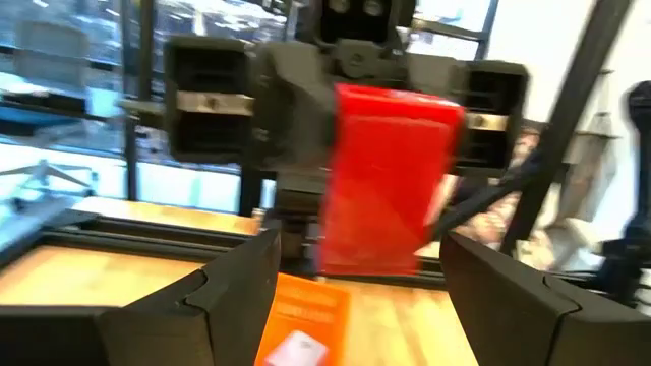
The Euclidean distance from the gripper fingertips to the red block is 41 millimeters.
